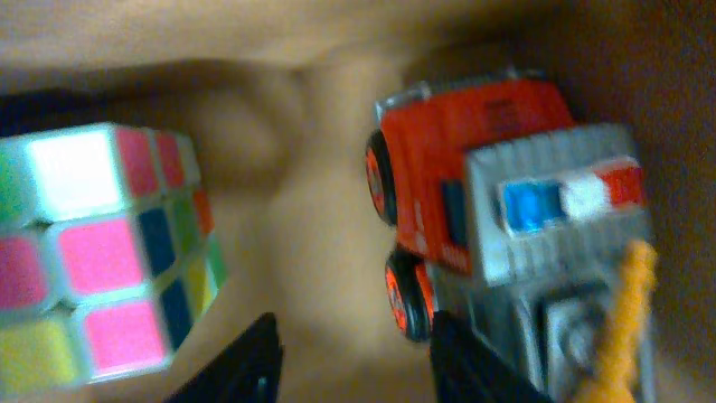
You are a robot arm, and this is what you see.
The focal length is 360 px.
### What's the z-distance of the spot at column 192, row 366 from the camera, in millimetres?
Depth: 144 millimetres.

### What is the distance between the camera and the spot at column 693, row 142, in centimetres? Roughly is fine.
8 centimetres or so.

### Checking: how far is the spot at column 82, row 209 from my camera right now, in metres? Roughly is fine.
Roughly 0.08 metres from the viewpoint.

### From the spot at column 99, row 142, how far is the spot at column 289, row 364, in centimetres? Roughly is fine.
About 11 centimetres apart.

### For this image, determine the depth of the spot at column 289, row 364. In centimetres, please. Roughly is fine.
Around 15 centimetres.

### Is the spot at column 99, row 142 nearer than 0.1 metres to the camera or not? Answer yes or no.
yes

